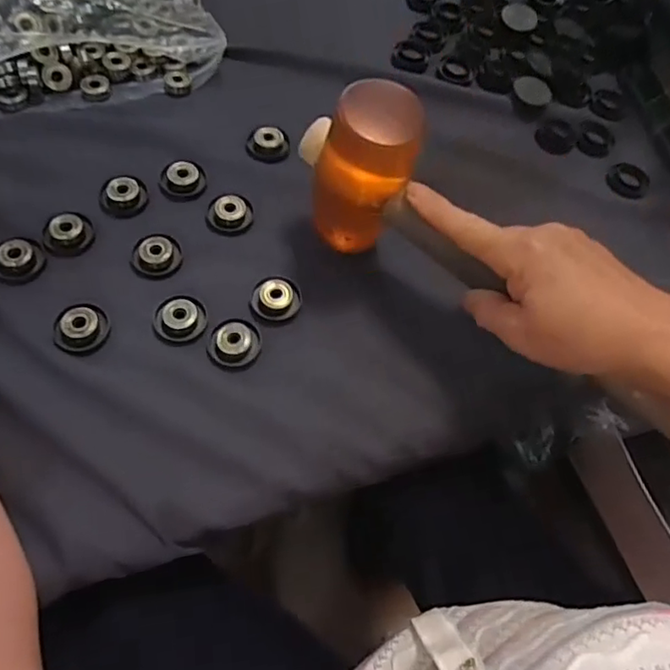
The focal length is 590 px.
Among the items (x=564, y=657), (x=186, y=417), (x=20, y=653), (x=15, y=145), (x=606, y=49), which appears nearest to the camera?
(x=564, y=657)

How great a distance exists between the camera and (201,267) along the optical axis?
0.403 meters

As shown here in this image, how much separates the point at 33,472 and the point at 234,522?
0.112m

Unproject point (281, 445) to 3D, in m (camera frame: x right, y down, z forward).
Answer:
(-0.032, 0.065, 0.346)

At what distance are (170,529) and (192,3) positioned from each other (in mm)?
441

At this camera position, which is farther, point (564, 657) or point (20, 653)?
point (20, 653)

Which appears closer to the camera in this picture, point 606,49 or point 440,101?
point 440,101

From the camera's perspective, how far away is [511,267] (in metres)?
0.304

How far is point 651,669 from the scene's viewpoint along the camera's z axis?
21.7cm

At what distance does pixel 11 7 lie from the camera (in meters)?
0.467

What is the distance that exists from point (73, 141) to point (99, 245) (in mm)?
100

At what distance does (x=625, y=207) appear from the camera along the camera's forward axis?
468 mm

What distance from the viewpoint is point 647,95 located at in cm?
52.4

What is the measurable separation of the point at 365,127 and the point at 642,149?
0.302m

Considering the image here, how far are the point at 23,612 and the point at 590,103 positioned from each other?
56.2 centimetres

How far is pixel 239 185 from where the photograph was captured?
435 mm

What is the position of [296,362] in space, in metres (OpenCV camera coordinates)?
(-0.025, 0.018, 0.375)

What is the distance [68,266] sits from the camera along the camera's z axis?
39.5 centimetres

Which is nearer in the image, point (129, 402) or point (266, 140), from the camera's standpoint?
point (129, 402)

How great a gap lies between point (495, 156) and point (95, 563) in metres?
0.408

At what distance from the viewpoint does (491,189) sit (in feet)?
1.508

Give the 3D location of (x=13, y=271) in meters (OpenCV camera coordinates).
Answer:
(-0.210, -0.042, 0.382)

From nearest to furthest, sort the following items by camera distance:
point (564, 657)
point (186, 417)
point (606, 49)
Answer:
point (564, 657), point (186, 417), point (606, 49)
